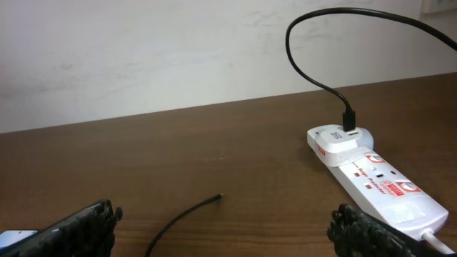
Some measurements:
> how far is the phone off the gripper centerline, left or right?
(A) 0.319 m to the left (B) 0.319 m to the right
(A) 0.319 m to the left
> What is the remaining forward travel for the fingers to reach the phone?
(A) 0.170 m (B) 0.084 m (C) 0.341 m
(A) 0.170 m
